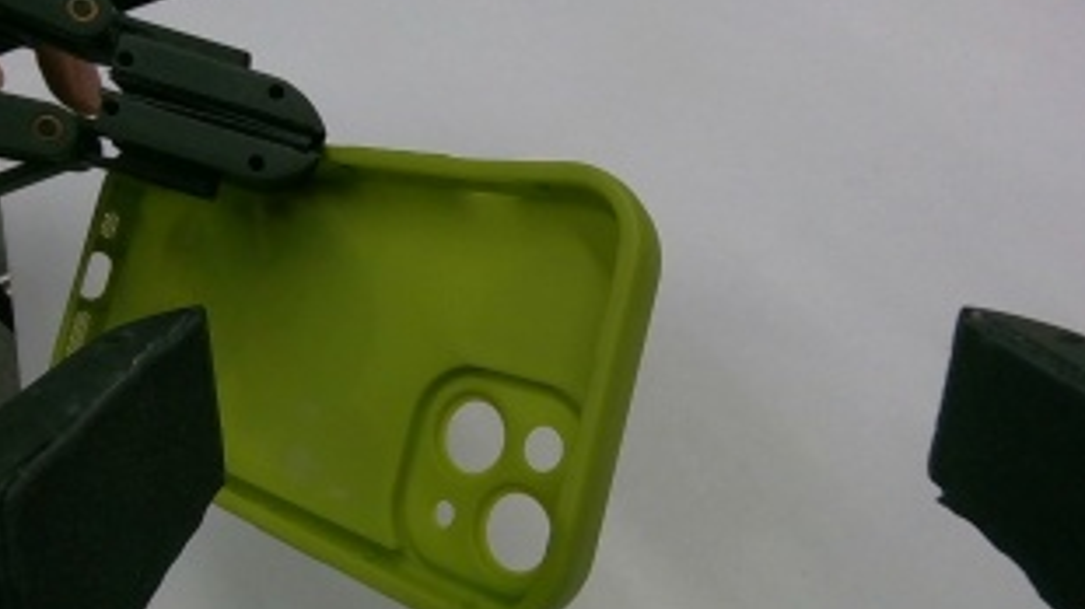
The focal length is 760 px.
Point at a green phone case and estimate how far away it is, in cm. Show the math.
Position in the image: (428, 288)
Opposite edges: (303, 547), (396, 152)
Span in pixels = √((396 − 303)² + (547 − 152)²) = 406 px
Physical span ≈ 7.5 cm
Distance from the camera = focal length × physical span ÷ span in pixels = 760 × 7.5 ÷ 406 = 14.0 cm
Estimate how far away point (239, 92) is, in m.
0.143
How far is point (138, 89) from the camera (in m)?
0.141
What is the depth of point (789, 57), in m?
0.352
